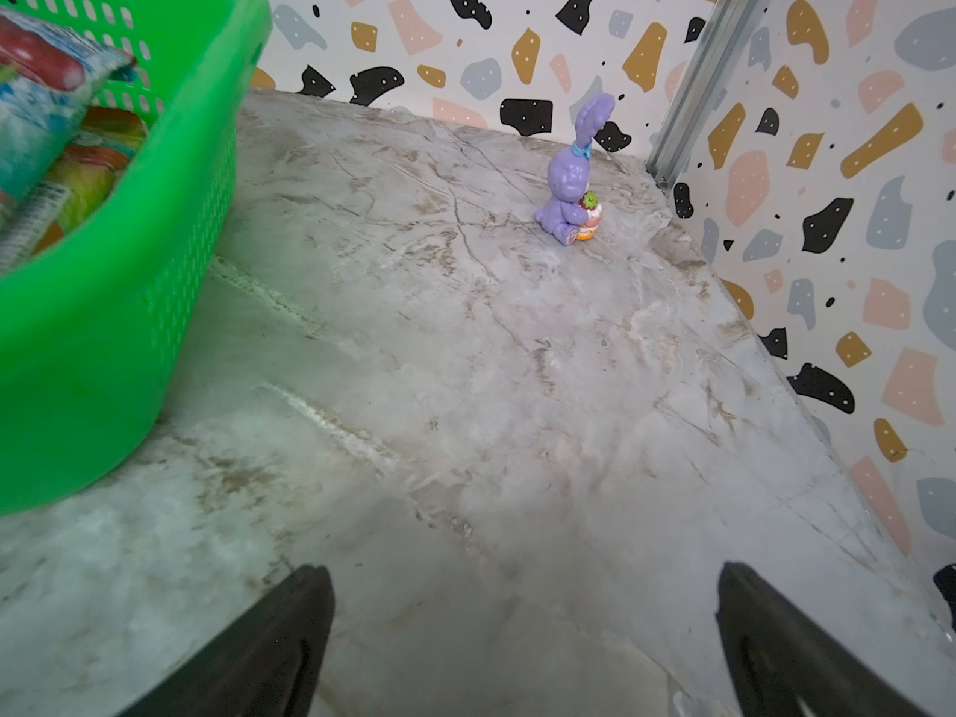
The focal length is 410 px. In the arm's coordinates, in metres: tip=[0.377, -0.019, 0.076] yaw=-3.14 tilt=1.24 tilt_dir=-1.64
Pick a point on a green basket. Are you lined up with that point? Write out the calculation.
Green basket: at (69, 336)
Spot straight below the gripper: (487, 644)
Gap right in the image ≈ -0.097 m
Gap up in the image ≈ 0.025 m
Image right, in the arm's axes = (cos(yaw), sin(yaw)) = (cos(-3.14), sin(-3.14)) = (-1.000, -0.002)
Image up, in the arm's axes = (-sin(yaw), cos(yaw)) = (0.002, -1.000)
Move = gap right * image right + gap up * image up = -0.097 * (-1.000, -0.002) + 0.025 * (0.002, -1.000) = (0.097, -0.025) m
Target = tip + move = (0.377, -0.019) + (0.097, -0.025) = (0.474, -0.044) m
Distance to move = sqrt(0.097^2 + (-0.025)^2) = 0.100 m
Lined up (within 0.02 m)? 0.100 >= 0.02, so no
